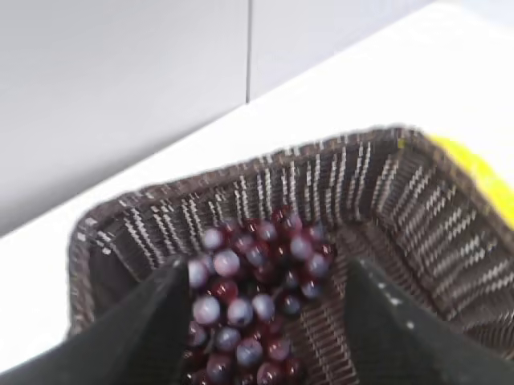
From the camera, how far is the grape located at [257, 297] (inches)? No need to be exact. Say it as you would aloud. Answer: Thirteen inches
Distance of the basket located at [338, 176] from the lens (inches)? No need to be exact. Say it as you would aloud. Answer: Fourteen inches
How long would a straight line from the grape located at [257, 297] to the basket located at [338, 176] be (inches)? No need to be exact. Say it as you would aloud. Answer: Five inches
